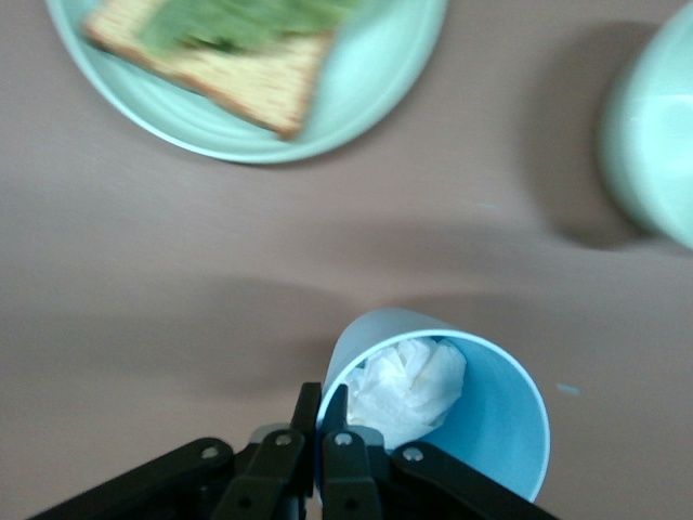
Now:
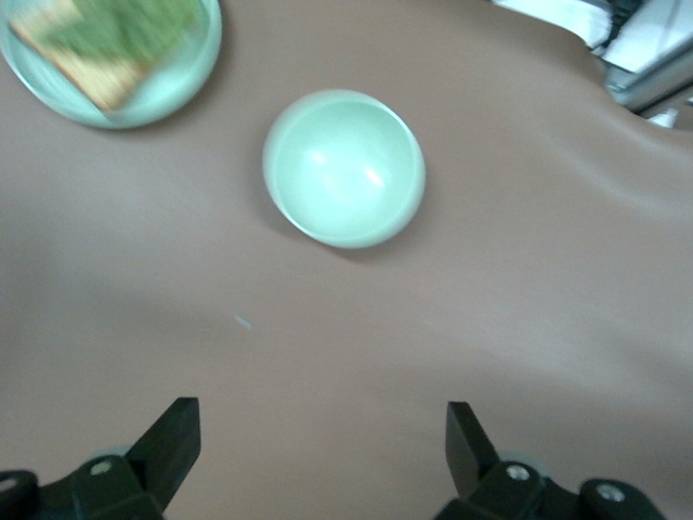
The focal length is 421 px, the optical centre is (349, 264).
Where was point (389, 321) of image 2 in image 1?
out of view
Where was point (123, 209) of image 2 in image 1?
[352, 281]
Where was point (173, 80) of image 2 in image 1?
[373, 44]
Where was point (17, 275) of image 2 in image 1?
[233, 420]
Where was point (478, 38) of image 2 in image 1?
out of view
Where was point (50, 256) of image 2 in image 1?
[268, 380]
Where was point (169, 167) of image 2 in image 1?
[401, 194]
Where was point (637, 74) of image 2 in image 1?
out of view
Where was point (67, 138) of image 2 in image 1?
[229, 195]
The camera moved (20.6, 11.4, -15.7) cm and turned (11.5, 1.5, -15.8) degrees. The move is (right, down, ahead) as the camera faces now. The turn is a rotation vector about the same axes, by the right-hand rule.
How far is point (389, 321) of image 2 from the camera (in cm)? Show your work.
Same point in image 1: out of view, so can't triangulate
Depth by eye ≈ 41.8 cm
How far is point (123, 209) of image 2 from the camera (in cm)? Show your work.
Same point in image 1: (352, 281)
Lens distortion: small
Corrected for the turn = (352, 281) rotated by (-11.5, -1.5, 15.8) degrees = (324, 365)
Parallax in x = 324 - 123 = 201 px
Pixels from centre = 324 - 349 = -25 px
Depth = (focal length * move right - pixels from centre * move ahead) / parallax = (421 * 20.6 - (-25) * (-15.7)) / 201 = (8672.6 - 392.5) / 201 = 8280.1 / 201 = 41.2 cm
